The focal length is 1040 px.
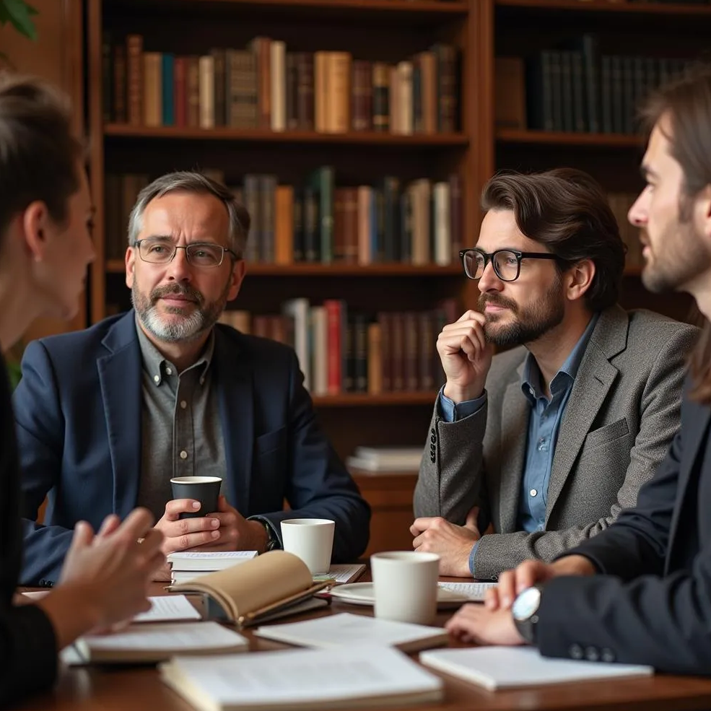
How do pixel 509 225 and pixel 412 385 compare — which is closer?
pixel 509 225

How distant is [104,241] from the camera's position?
11.5 feet

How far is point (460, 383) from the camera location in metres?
2.29

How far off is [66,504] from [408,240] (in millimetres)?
1947

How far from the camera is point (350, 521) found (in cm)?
224

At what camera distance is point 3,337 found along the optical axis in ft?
4.55

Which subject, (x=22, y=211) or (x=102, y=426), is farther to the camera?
(x=102, y=426)

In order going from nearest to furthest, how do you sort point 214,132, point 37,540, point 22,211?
point 22,211, point 37,540, point 214,132

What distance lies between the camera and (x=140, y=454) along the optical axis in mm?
2239

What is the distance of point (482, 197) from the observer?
7.90 ft

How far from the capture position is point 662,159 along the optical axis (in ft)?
5.16

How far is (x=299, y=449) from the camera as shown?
2.42 meters

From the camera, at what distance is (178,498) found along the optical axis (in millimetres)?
1831

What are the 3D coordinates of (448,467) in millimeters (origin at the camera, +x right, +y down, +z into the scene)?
(201, 241, 2247)

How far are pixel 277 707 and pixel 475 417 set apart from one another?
129cm

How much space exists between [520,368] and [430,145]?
1.65 m

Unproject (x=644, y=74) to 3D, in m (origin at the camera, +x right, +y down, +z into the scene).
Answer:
(1.10, -1.07, 3.98)

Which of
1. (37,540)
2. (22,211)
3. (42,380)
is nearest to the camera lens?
(22,211)

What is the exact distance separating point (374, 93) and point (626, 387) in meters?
2.00

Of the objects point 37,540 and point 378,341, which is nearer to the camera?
point 37,540

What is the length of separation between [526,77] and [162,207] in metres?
2.03

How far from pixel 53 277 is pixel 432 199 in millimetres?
2570

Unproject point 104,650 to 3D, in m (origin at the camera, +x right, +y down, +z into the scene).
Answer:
(-0.30, 0.35, 1.22)
